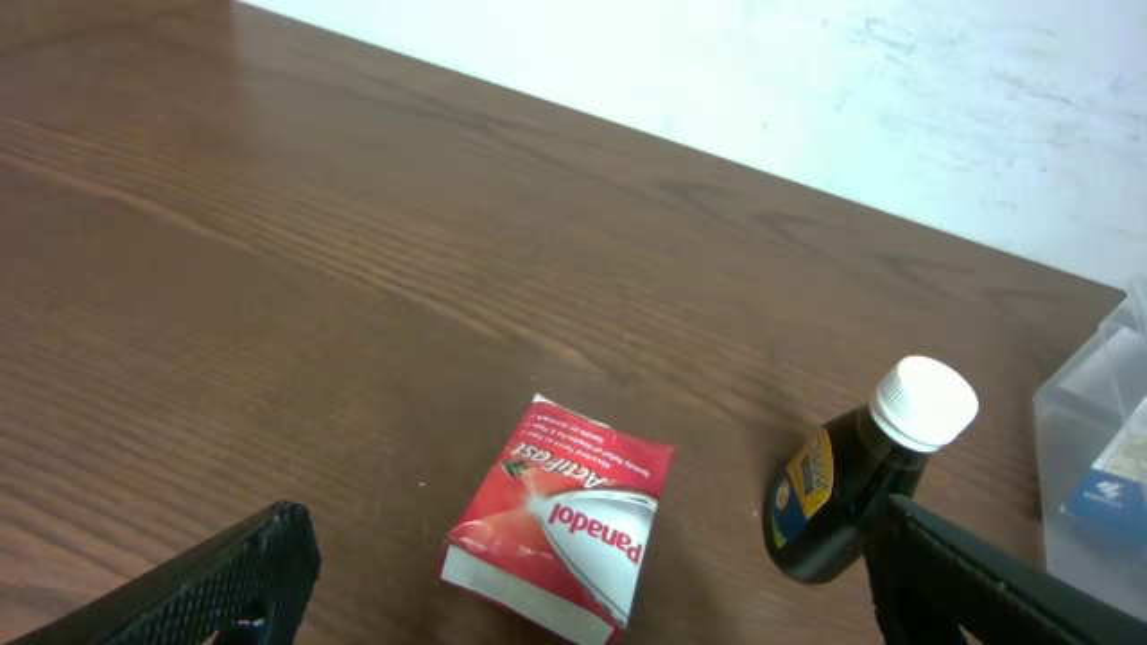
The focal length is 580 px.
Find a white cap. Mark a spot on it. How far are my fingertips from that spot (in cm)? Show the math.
Where the fingertips would meet: at (572, 529), depth ≈ 9.5 cm
White cap: at (925, 405), depth ≈ 20.3 cm
Forward = object depth - fingertip depth = 20.3 - 9.5 = 10.8 cm
Right of the fingertips ≈ 12.2 cm
Down from the fingertips ≈ -0.5 cm
Straight-line distance = √(forward² + right² + down²) = √(10.8² + 12.2² + (-0.5)²) = 16.3 cm
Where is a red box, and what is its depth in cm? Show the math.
Location: (547, 538)
Edges: (480, 490), (644, 552)
Size in the image = √((644 - 480)² + (552 - 490)²) = 175 px
Actual size ≈ 6.7 cm
Depth = focal length × actual size / size in the image = 580 × 6.7 / 175 = 22.2 cm
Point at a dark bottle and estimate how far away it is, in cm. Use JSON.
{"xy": [857, 464], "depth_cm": 22.3}
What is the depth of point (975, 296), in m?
0.50
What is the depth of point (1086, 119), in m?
0.49
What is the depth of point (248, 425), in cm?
26.2
